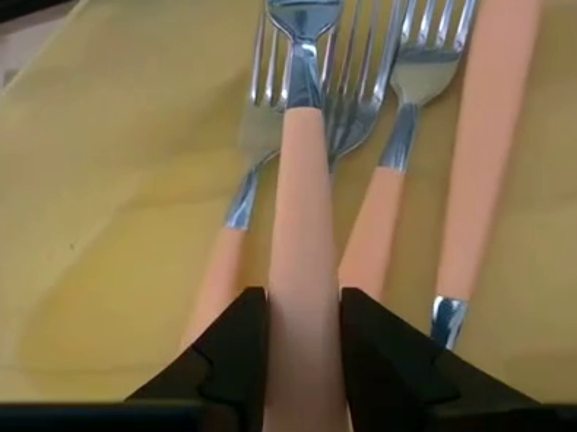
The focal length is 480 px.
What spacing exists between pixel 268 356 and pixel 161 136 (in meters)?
0.122

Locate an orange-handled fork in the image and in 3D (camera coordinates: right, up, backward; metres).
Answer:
(298, 137), at (0.002, 0.017, -0.102)

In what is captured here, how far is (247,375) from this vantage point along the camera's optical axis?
0.215 feet

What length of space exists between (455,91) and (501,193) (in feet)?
0.117

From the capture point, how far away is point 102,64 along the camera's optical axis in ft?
0.664

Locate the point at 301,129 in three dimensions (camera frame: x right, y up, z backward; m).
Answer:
(0.003, 0.019, -0.102)

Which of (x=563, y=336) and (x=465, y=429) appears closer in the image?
(x=465, y=429)

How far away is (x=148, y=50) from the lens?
198 mm

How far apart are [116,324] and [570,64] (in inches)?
7.07

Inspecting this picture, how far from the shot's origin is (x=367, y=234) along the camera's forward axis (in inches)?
5.53

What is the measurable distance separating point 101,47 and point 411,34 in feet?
0.435

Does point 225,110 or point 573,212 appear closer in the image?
point 573,212

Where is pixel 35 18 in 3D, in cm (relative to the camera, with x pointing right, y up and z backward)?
(-12.4, 9.7, -22.4)

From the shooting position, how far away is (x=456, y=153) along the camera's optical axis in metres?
0.143

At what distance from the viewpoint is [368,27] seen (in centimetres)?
15.8

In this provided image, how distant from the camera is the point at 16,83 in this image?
0.695 feet

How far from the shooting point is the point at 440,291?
0.135m

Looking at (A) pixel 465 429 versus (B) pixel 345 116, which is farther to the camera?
(B) pixel 345 116
